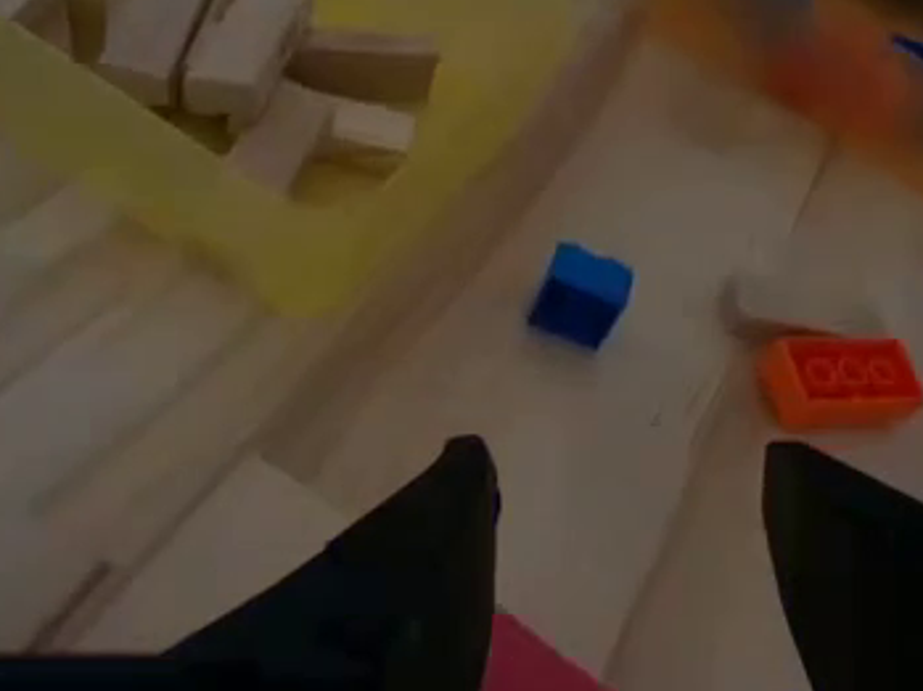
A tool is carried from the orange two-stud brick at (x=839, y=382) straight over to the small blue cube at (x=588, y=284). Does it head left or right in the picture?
left
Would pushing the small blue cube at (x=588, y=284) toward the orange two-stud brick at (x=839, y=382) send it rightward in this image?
yes
